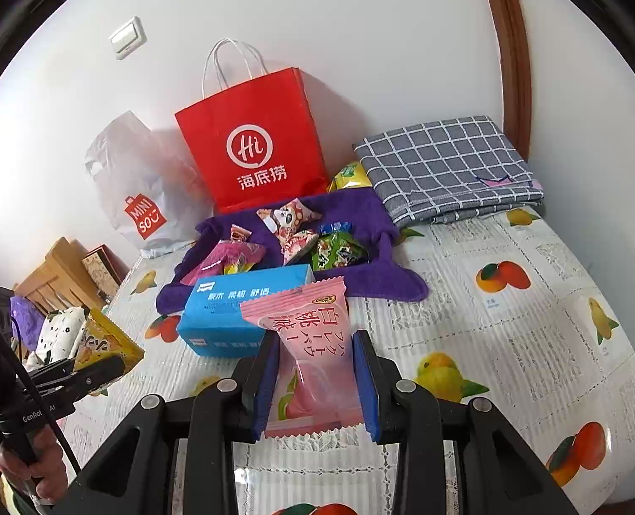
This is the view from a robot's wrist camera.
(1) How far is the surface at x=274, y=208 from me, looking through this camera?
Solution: 48 cm.
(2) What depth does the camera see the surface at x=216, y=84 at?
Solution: 42 cm.
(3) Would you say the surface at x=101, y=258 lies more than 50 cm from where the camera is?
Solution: Yep.
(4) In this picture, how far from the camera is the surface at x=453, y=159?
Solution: 43 cm.
